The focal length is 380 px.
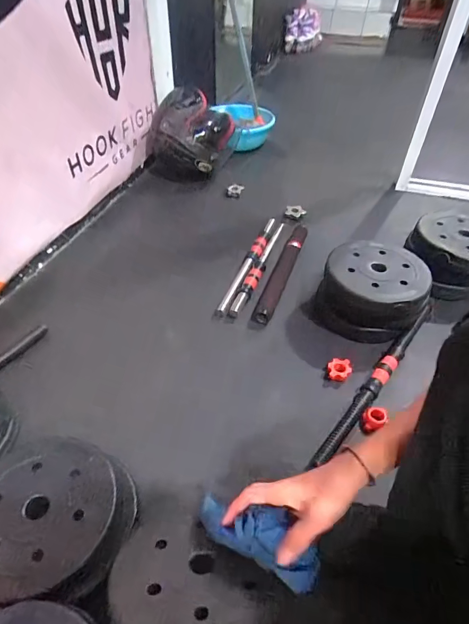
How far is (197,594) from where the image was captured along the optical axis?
0.423m

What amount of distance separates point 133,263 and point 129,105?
1.704 feet

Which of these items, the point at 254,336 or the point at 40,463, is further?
the point at 254,336

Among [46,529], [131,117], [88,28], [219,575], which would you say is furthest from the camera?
[131,117]

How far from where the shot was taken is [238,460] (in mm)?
765

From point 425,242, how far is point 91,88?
0.985m

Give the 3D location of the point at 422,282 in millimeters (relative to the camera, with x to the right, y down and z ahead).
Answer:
(383, -60, 777)

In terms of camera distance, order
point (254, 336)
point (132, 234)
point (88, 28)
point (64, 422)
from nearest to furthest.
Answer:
point (64, 422) → point (254, 336) → point (88, 28) → point (132, 234)

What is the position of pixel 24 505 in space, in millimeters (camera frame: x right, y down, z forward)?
(-281, 259, 509)

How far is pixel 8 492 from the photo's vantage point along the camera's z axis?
0.524 meters

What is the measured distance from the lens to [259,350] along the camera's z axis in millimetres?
824

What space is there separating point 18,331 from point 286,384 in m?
0.625

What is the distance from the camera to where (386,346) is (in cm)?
83.2

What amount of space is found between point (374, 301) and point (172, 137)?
0.878m

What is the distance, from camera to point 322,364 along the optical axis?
0.837 m

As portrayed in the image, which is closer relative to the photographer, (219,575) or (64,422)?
(219,575)

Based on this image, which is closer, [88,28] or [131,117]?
[88,28]

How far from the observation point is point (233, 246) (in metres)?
1.430

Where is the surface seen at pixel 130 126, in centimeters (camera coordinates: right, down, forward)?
(-34.3, -61.4, 125.6)

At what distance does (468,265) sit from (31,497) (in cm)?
95.3

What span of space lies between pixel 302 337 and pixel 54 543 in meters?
0.589

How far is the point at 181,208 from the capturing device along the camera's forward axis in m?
1.304

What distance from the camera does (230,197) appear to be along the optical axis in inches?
51.44
